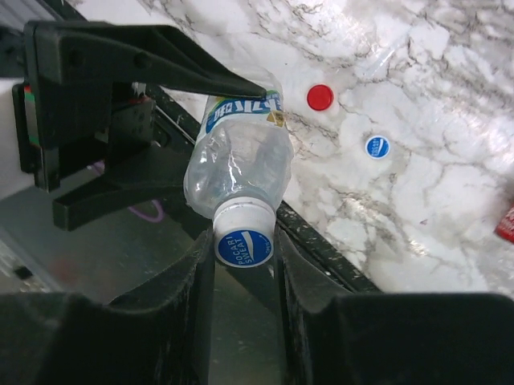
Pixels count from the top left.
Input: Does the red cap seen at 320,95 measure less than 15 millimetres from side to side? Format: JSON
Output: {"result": false}
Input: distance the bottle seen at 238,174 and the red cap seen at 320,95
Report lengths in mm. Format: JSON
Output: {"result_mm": 264}
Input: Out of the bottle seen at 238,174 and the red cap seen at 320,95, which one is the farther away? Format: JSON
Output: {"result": "red cap"}
